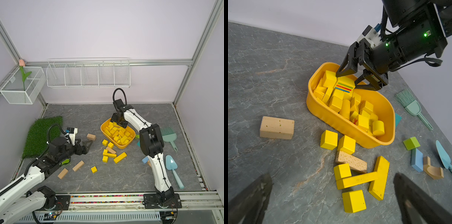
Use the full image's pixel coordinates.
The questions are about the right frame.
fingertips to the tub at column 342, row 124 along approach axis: 18.5 cm
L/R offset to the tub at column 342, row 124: right by 3.0 cm
